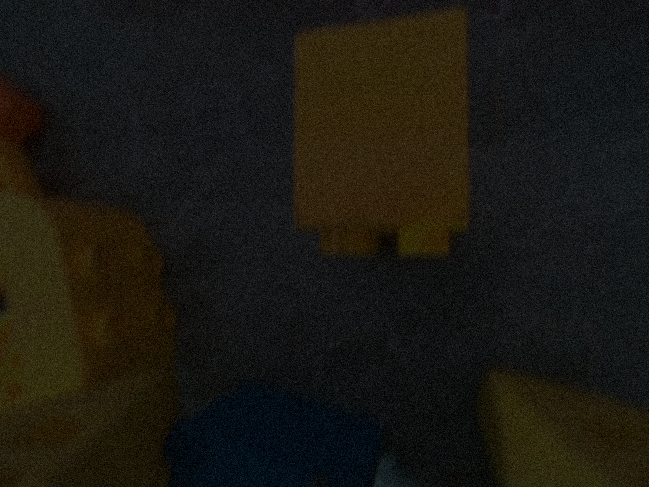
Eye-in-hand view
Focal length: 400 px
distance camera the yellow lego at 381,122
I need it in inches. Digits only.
2.8
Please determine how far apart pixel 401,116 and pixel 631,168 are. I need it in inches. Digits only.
2.2
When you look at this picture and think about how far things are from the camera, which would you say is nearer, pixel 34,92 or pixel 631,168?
pixel 631,168
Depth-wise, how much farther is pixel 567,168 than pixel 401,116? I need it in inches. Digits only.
0.8
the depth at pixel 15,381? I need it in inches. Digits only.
4.7
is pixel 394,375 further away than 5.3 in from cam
no
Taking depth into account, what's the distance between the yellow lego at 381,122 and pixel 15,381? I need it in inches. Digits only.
5.1
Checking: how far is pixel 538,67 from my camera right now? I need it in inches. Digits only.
3.7
